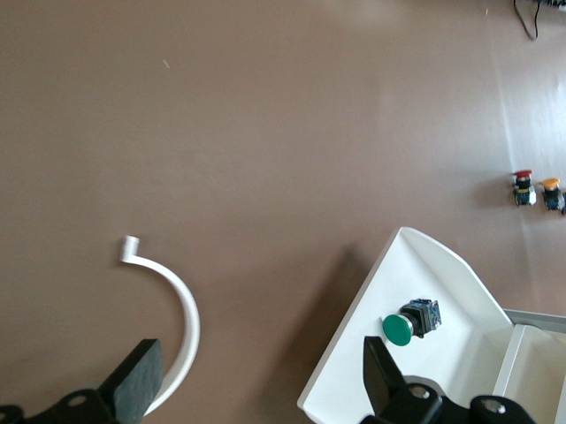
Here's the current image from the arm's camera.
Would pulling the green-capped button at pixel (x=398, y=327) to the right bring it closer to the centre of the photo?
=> no
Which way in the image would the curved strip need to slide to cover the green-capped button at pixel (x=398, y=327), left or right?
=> right
